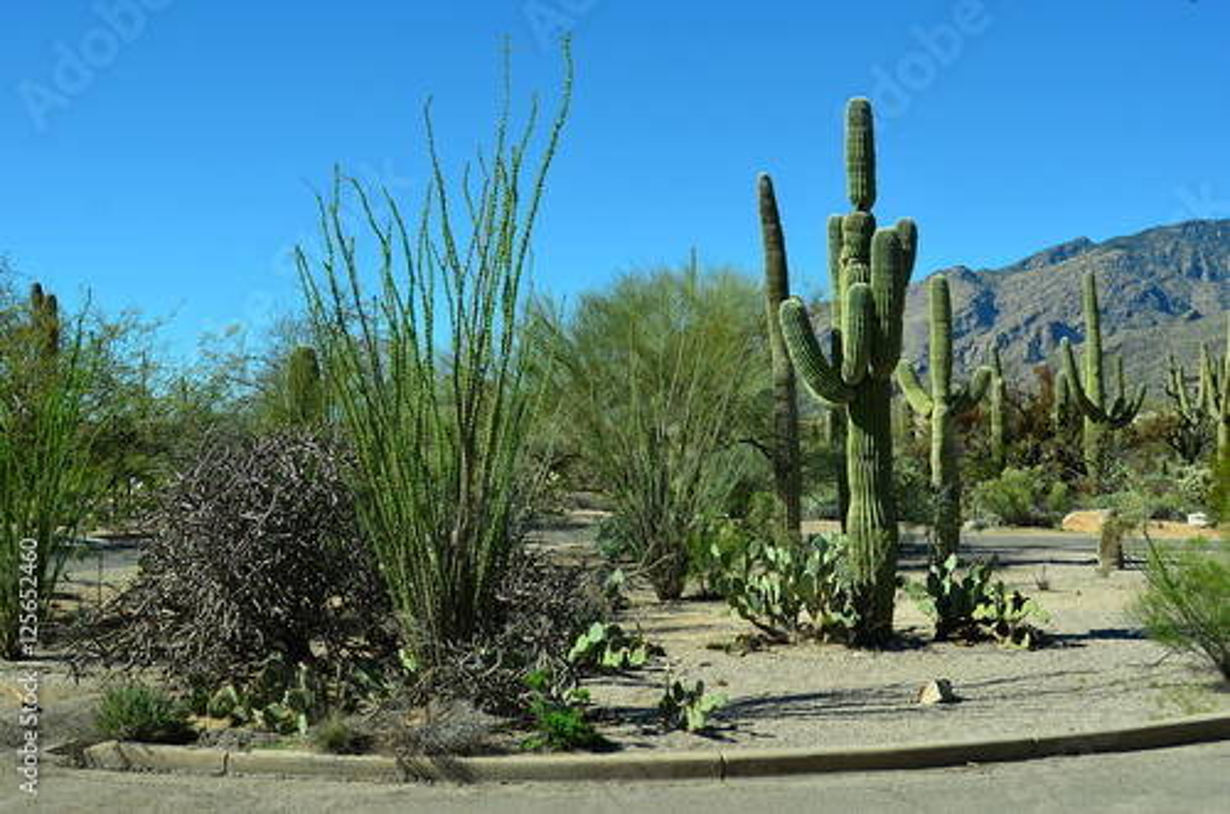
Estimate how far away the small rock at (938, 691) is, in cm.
822.7
